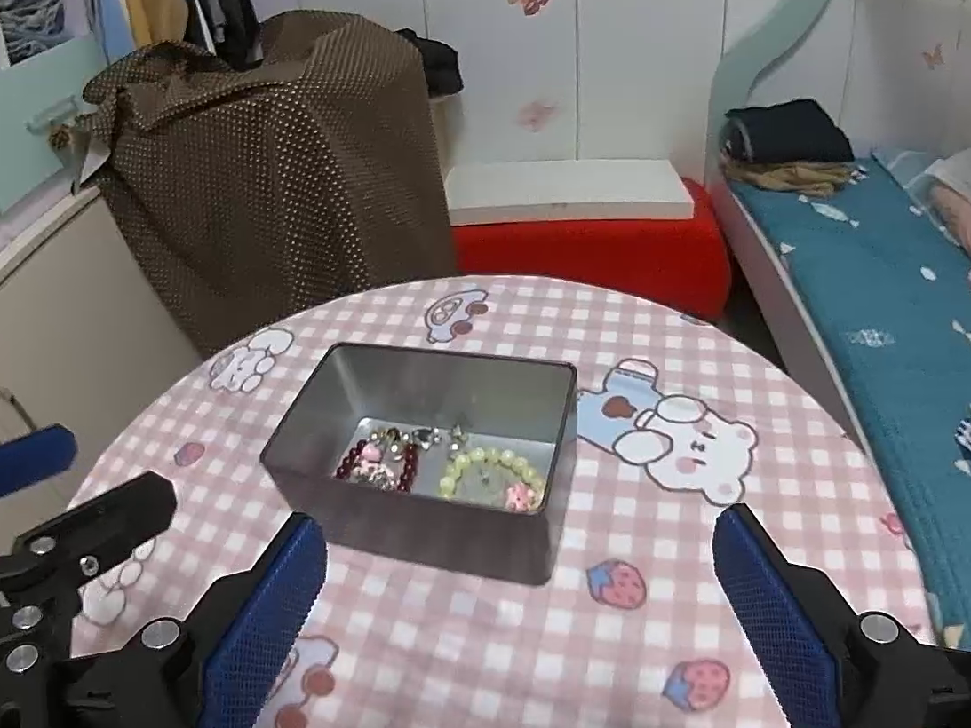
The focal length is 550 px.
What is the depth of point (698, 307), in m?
1.397
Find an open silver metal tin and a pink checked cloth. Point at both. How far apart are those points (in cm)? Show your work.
Open silver metal tin: pixel (434, 534), depth ≈ 24.7 cm
Pink checked cloth: pixel (523, 720), depth ≈ 21.3 cm
Difference across the image ≈ 9.1 cm
Depth difference = 24.7 - 21.3 = 3.4 cm
Straight-line distance = √(difference across the image² + depth difference²) = √(9.1² + 3.4²) = 9.7 cm
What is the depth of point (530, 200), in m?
1.313
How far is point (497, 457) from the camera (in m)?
0.317
